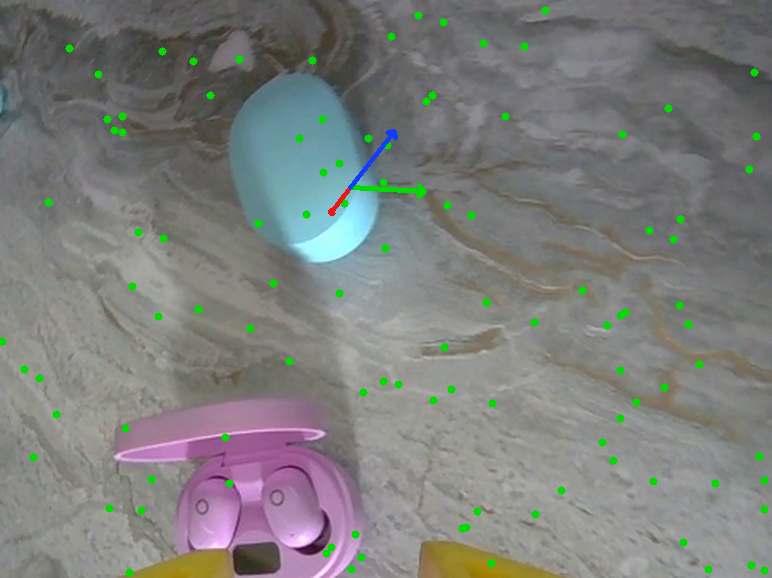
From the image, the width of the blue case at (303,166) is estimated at 1.6in.
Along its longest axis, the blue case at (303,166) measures 2.4in.
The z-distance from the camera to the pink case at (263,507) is 6.7in.
